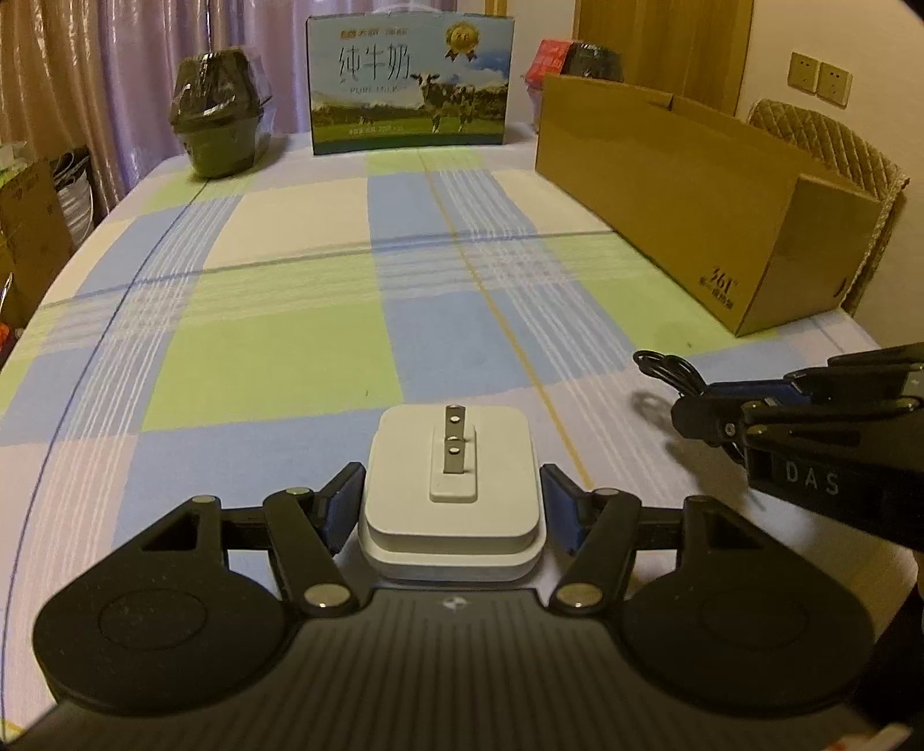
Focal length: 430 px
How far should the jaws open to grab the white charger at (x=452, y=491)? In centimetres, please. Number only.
5.5
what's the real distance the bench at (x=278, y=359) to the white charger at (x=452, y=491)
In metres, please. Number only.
0.154
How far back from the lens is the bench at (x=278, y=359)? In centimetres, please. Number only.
23.4
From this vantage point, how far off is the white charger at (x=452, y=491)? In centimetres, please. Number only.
12.6
